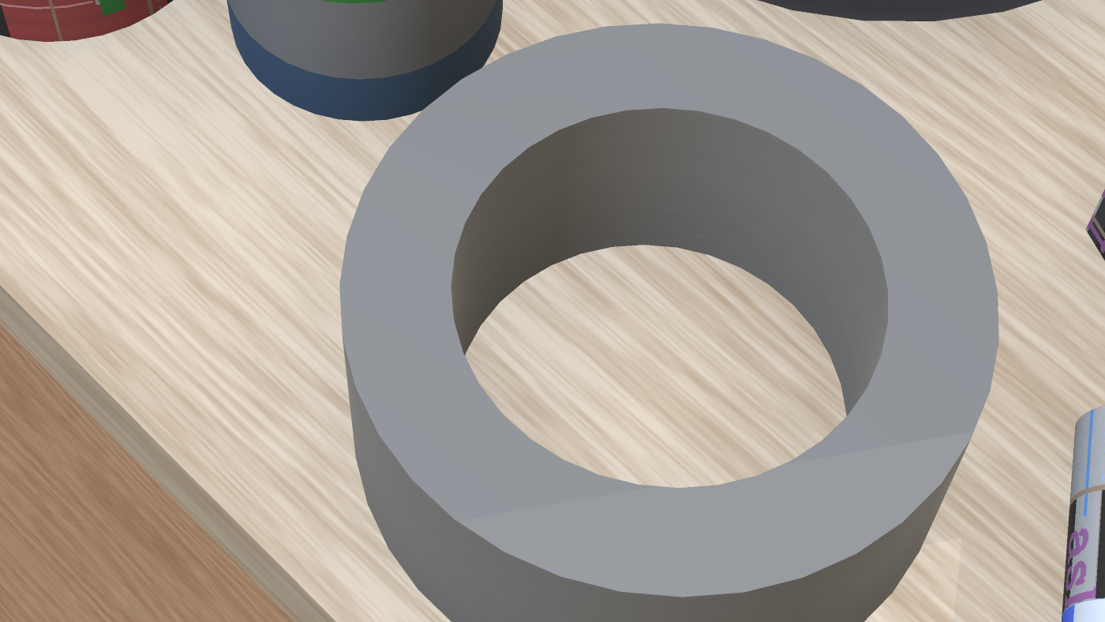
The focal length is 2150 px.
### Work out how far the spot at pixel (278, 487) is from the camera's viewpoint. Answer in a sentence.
The depth is 0.404 m.

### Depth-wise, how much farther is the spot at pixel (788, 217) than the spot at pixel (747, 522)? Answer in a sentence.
That's about 0.055 m.

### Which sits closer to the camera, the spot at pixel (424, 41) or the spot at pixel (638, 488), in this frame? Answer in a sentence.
The spot at pixel (638, 488) is the nearer one.

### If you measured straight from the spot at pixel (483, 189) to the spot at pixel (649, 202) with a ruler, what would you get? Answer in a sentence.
That's roughly 0.049 m.

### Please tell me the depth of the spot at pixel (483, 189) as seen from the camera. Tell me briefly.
Somewhere near 0.381 m.

